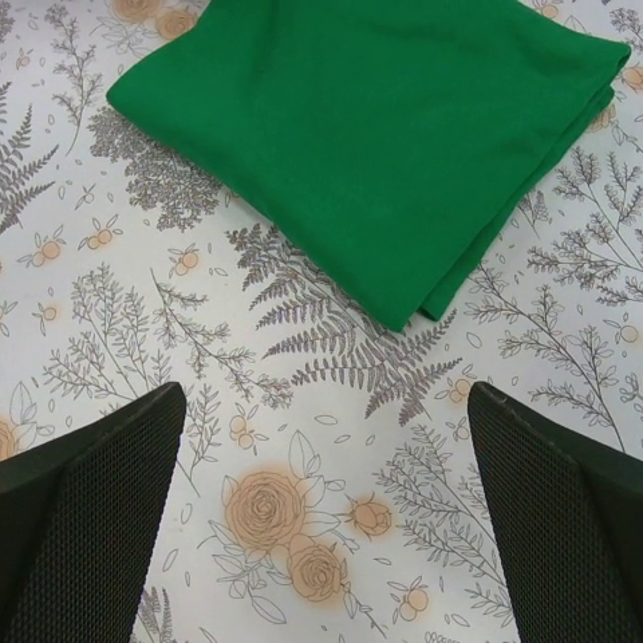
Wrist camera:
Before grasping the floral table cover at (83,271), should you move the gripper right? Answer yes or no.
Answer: No.
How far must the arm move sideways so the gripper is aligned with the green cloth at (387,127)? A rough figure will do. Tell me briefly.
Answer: 3 centimetres right or so.
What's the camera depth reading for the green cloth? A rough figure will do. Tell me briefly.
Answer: Roughly 30 centimetres.
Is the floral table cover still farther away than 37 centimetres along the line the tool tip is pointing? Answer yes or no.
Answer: No.
